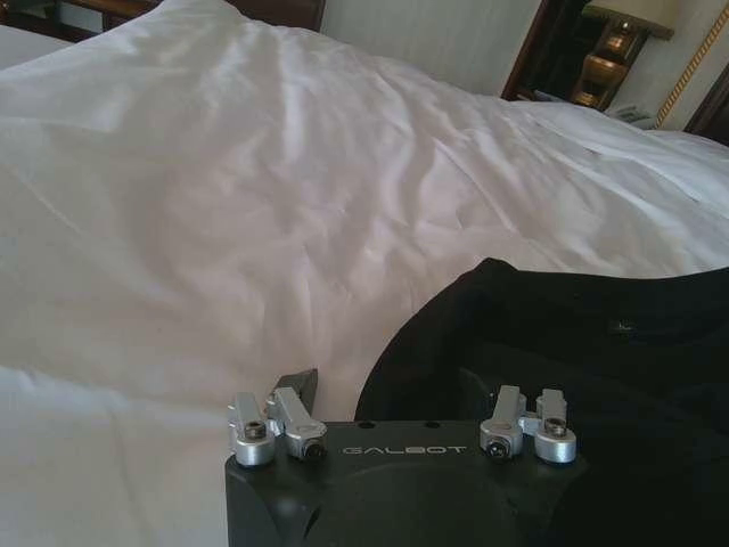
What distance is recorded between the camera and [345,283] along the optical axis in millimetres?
277

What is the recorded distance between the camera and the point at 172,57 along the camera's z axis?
561mm

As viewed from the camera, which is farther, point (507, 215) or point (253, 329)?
point (507, 215)

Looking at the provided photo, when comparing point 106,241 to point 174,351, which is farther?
point 106,241

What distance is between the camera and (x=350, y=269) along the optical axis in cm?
29.2

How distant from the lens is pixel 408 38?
10.163 ft

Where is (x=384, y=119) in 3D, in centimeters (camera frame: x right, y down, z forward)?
(2.5, -22.8, 63.6)

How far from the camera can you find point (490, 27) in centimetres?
316.4

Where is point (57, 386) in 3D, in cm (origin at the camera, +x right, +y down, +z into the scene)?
(-10.7, 3.7, 15.5)

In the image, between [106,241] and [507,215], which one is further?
[507,215]

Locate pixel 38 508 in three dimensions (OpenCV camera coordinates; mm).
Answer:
(-93, 64, 126)

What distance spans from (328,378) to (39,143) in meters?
0.218

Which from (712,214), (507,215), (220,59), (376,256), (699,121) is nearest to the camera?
(376,256)

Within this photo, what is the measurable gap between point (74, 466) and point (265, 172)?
0.290 metres

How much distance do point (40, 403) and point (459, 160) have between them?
0.520m

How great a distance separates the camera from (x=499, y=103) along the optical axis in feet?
4.659

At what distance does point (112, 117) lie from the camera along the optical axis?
0.334 meters

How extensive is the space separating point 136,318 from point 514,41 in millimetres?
3706

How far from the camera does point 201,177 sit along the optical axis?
1.095 ft

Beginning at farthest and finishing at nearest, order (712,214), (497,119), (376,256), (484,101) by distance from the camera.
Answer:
(484,101) → (497,119) → (712,214) → (376,256)

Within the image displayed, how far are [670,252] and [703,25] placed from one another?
210.2 centimetres

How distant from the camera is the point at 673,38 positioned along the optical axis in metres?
2.111

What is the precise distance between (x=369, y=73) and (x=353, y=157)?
1.842 ft
